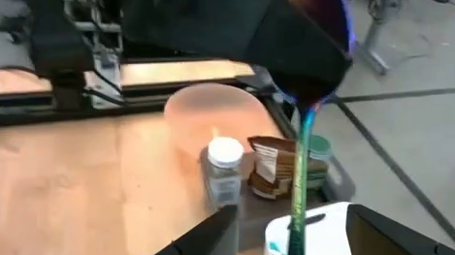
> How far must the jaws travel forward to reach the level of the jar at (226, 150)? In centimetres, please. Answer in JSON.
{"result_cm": 29.0}
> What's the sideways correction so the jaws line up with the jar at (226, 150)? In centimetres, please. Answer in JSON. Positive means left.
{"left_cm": 5.7}
